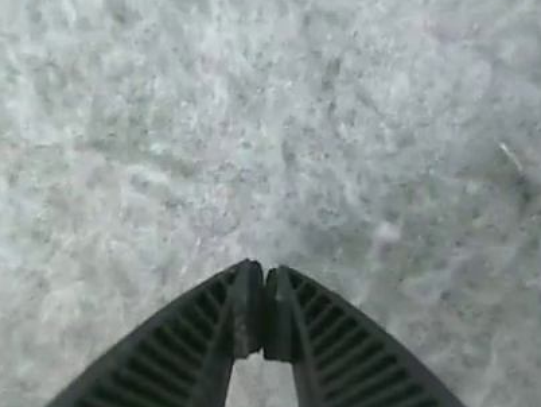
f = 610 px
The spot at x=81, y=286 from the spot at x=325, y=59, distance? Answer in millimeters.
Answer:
Approximately 75mm
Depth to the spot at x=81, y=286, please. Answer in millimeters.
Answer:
Approximately 142mm
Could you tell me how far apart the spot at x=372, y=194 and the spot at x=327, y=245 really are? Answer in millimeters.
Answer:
Approximately 16mm
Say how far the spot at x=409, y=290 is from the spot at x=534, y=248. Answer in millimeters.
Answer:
Approximately 32mm
